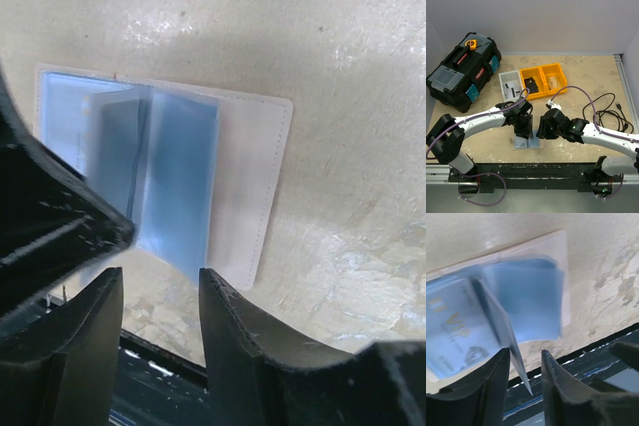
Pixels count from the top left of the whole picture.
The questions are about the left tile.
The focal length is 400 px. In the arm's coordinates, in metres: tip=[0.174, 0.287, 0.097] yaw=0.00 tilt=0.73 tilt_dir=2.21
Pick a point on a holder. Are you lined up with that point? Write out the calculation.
Holder: at (250, 177)
Spot straight below the gripper: (232, 224)
Offset right in the picture ≈ 0.008 m
Offset up in the picture ≈ 0.027 m
Picture right, in the arm's axes = (cos(yaw), sin(yaw)) = (cos(0.00), sin(0.00)) = (1.000, 0.000)
Picture up, in the arm's axes = (-sin(yaw), cos(yaw)) = (0.000, 1.000)
Move = offset right * picture right + offset up * picture up = 0.008 * (1.000, 0.000) + 0.027 * (0.000, 1.000) = (0.008, 0.027) m
Goal = tip + move = (0.174, 0.287) + (0.008, 0.027) = (0.182, 0.314) m
Distance to move = sqrt(0.008^2 + 0.027^2) = 0.028 m
Lined up (within 0.02 m)? 0.028 >= 0.02, so no
